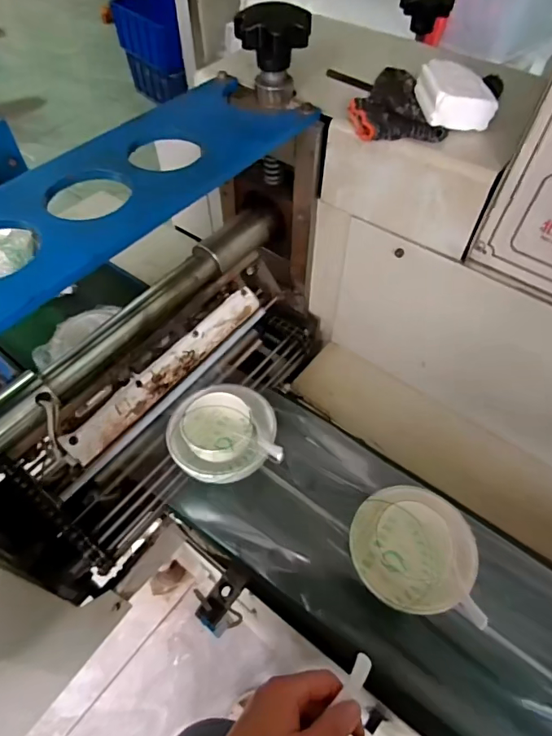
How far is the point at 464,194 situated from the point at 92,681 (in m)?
1.297

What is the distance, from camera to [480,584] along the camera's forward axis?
448 mm

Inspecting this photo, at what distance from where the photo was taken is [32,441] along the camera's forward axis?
1.433ft

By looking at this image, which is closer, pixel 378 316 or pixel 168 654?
pixel 378 316

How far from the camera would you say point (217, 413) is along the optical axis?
1.642ft

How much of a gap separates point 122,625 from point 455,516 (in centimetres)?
103.9

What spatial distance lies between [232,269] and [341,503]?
303 millimetres

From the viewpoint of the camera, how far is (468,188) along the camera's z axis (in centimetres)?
42.6

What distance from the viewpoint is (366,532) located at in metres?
0.433

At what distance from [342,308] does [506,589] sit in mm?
379

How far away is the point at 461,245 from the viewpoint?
1.539 ft

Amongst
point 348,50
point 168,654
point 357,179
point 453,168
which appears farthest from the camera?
point 168,654

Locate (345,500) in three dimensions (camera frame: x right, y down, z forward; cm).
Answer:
(7.6, 14.5, 50.6)

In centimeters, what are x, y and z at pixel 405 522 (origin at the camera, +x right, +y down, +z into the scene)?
(12.2, 14.4, 43.1)

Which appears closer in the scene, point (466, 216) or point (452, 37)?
point (466, 216)

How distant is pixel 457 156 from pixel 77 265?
0.345 meters

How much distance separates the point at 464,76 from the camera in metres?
0.453

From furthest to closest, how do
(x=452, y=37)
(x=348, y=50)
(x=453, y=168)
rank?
1. (x=452, y=37)
2. (x=348, y=50)
3. (x=453, y=168)

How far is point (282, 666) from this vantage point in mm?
1143

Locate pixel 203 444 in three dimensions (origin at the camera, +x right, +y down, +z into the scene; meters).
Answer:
(-0.076, 0.081, 0.483)

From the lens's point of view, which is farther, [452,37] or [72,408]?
[452,37]

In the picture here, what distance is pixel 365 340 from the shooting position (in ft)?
2.153

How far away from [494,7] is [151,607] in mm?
2566
